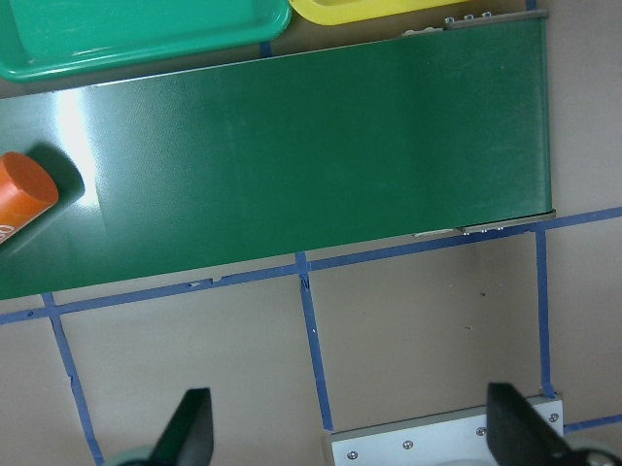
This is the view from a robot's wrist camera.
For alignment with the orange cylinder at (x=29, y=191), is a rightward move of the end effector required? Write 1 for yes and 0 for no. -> 0
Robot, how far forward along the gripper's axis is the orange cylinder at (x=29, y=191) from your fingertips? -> ~16.6 centimeters
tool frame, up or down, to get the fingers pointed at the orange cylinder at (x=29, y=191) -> up
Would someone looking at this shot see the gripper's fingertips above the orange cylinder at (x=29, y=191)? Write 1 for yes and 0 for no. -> 0
